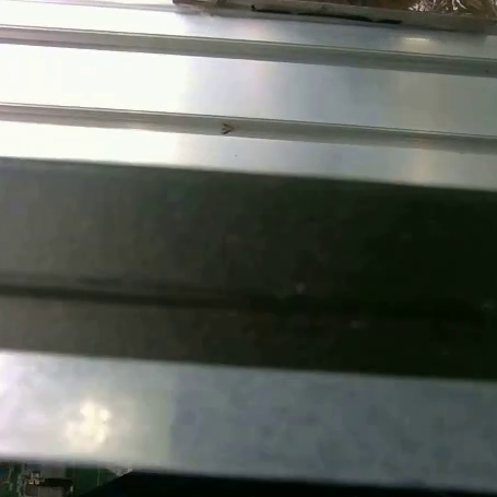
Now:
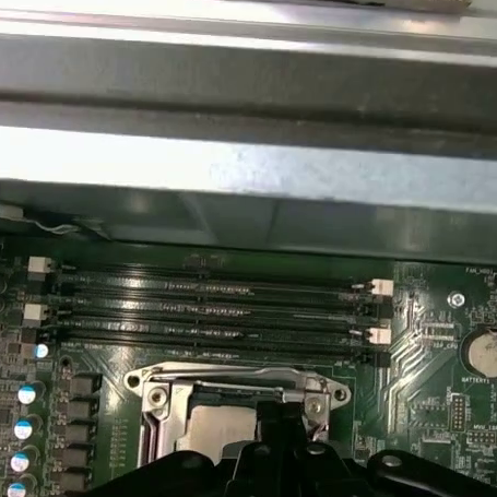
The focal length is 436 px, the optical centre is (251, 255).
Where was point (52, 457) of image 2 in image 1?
out of view
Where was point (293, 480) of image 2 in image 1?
out of view
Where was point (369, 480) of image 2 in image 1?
on the gripper
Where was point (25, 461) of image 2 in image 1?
out of view
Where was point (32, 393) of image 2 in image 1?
out of view
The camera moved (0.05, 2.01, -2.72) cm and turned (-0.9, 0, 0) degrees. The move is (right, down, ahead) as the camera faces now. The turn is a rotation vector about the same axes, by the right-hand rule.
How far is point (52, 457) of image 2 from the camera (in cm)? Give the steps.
In image 1: out of view, so can't triangulate
Depth by eye ~ 19.3 cm
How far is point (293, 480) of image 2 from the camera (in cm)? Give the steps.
In image 1: out of view, so can't triangulate
Depth by eye ~ 10.9 cm
